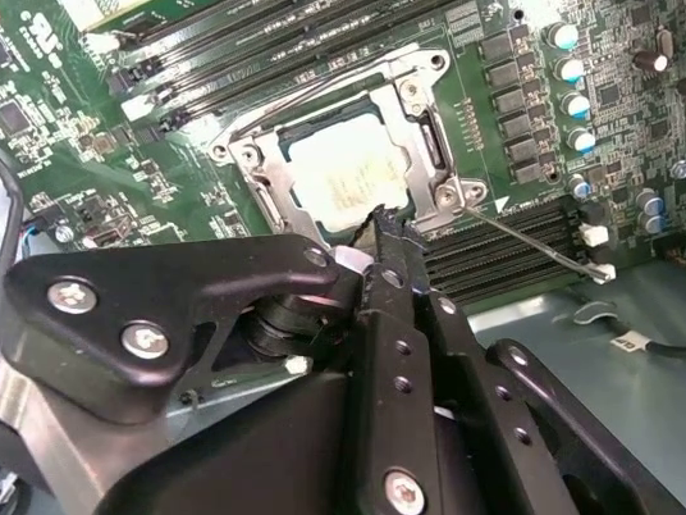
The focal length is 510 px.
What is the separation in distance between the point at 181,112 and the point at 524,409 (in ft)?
0.560

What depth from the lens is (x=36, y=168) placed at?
222 millimetres

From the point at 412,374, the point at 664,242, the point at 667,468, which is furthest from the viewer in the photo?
the point at 664,242

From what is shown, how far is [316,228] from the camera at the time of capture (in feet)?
0.727

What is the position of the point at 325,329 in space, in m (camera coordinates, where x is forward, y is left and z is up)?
(0.113, 0.004, -0.016)

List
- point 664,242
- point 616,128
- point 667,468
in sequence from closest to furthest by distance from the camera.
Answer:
point 667,468
point 616,128
point 664,242

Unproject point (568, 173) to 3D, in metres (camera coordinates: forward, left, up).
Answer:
(0.211, -0.095, 0.035)

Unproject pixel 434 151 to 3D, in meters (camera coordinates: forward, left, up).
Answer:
(0.205, -0.037, 0.042)

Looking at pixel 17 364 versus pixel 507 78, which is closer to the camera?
pixel 17 364

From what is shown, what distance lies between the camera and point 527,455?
0.253 ft

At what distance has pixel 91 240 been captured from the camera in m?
0.225

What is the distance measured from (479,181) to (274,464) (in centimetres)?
17.3

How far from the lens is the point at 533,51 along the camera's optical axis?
0.618 feet

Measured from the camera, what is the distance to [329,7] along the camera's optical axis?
7.19 inches

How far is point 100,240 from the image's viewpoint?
224mm

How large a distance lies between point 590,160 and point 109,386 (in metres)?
0.203

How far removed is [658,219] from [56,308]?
0.735ft

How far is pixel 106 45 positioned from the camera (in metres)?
0.176

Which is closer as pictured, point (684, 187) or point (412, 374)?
point (412, 374)

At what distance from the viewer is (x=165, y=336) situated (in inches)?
2.83

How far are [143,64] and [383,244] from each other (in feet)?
0.392

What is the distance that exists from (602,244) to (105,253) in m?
0.197

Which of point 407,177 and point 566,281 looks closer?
point 407,177
